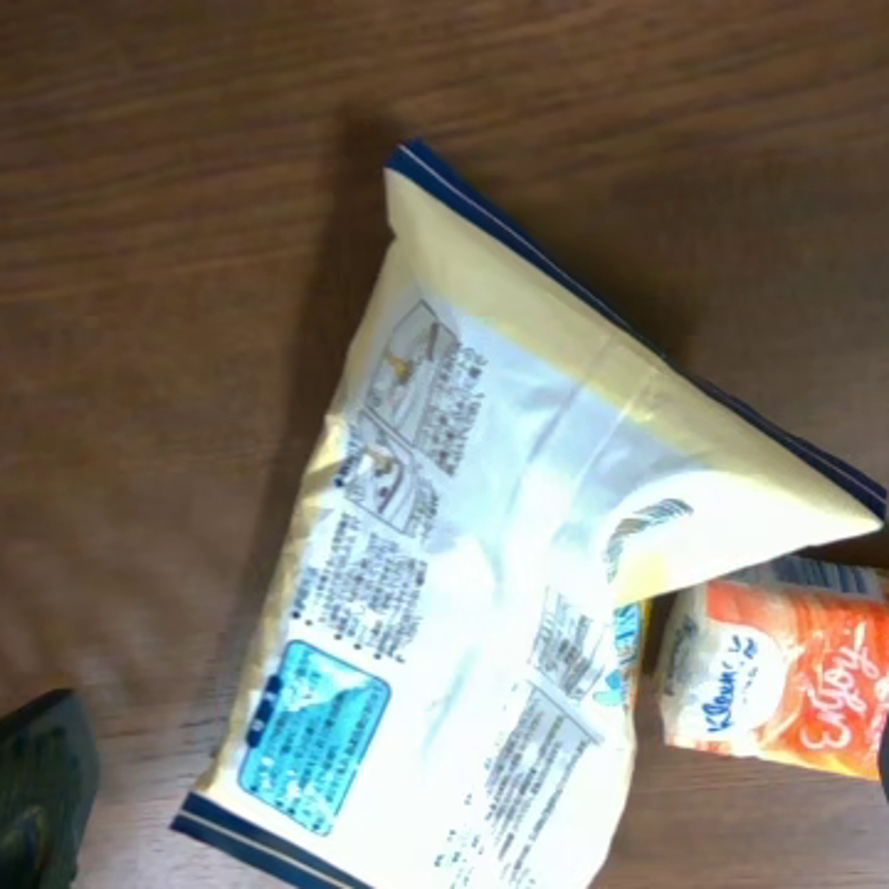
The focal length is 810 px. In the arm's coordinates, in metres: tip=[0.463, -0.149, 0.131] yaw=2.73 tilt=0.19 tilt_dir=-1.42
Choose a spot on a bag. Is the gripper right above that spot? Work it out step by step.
Bag: pixel (544, 480)
Going straight down, the gripper lands at: (528, 499)
Gap right in the picture ≈ 0.003 m
Gap up in the picture ≈ 0.005 m
Picture right, in the arm's axes = (cos(yaw), sin(yaw)) = (cos(2.73), sin(2.73)) = (-0.916, 0.400)
Picture up, in the arm's axes = (-sin(yaw), cos(yaw)) = (-0.400, -0.916)
Move = gap right × picture right + gap up × picture up = 0.003 × (-0.916, 0.400) + 0.005 × (-0.400, -0.916) = (-0.005, -0.003) m
Goal = tip + move = (0.463, -0.149) + (-0.005, -0.003) = (0.458, -0.152) m
Distance to move = √((-0.005)² + (-0.003)²) = 0.006 m
Lined up (within 0.02 m)? 0.006 < 0.02, so yes
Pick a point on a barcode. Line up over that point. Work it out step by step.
Barcode: pixel (833, 579)
Going straight down, the gripper lands at: (528, 499)
Gap right in the picture ≈ 0.079 m
Gap up in the picture ≈ -0.034 m
Picture right, in the arm's axes = (cos(yaw), sin(yaw)) = (cos(2.73), sin(2.73)) = (-0.916, 0.400)
Picture up, in the arm's axes = (-sin(yaw), cos(yaw)) = (-0.400, -0.916)
Move = gap right × picture right + gap up × picture up = 0.079 × (-0.916, 0.400) + (-0.034) × (-0.400, -0.916) = (-0.059, 0.063) m
Goal = tip + move = (0.463, -0.149) + (-0.059, 0.063) = (0.404, -0.086) m
Distance to move = √((-0.059)² + 0.063²) = 0.086 m
Lined up before the move (within 0.02 m)? 0.086 ≥ 0.02, so no
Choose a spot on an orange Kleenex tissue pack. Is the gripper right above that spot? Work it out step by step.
Orange Kleenex tissue pack: pixel (801, 638)
Going straight down, the gripper lands at: (528, 499)
Gap right in the picture ≈ 0.069 m
Gap up in the picture ≈ -0.046 m
Picture right, in the arm's axes = (cos(yaw), sin(yaw)) = (cos(2.73), sin(2.73)) = (-0.916, 0.400)
Picture up, in the arm's axes = (-sin(yaw), cos(yaw)) = (-0.400, -0.916)
Move = gap right × picture right + gap up × picture up = 0.069 × (-0.916, 0.400) + (-0.046) × (-0.400, -0.916) = (-0.045, 0.070) m
Goal = tip + move = (0.463, -0.149) + (-0.045, 0.070) = (0.418, -0.079) m
Distance to move = √((-0.045)² + 0.070²) = 0.083 m
Lined up (within 0.02 m)? 0.083 ≥ 0.02, so no
